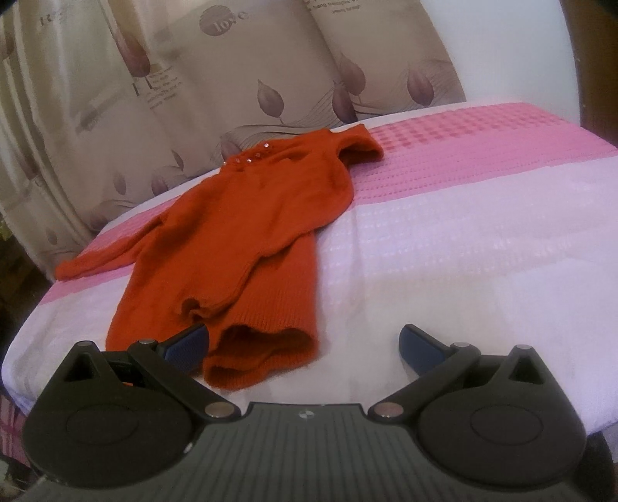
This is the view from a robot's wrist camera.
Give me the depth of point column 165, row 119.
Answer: 22.4 inches
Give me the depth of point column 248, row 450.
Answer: 1.8 inches
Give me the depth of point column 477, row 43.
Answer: 15.6 inches
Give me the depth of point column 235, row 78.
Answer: 20.3 inches
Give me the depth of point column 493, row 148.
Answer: 10.9 inches
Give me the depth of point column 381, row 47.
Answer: 17.1 inches
